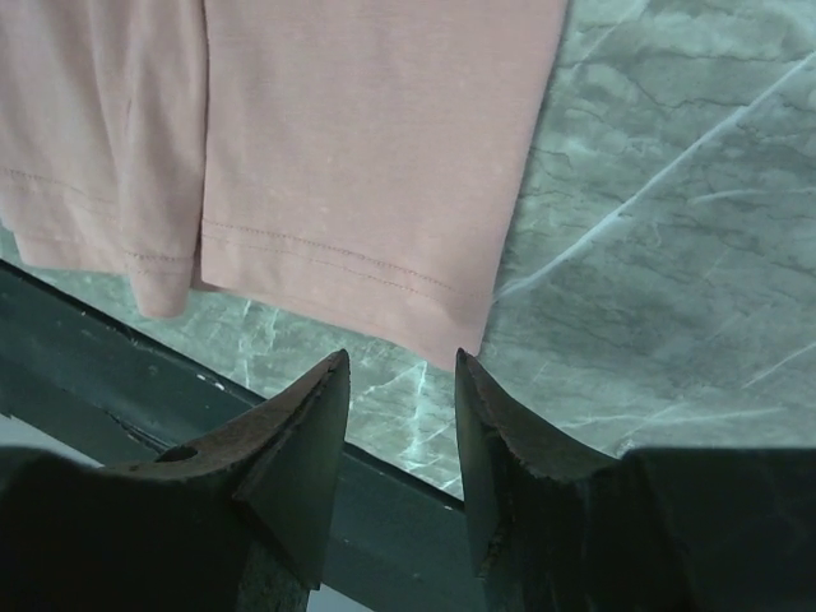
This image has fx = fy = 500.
Find the left/right offset of the salmon-pink cloth t-shirt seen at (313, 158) relative to the tips of the gripper. Answer in inches. Number only. Use signs: + is right.

-1.3

how far is the salmon-pink cloth t-shirt in front of gripper along the direction its pointing
Answer in inches. Number only.

3.0

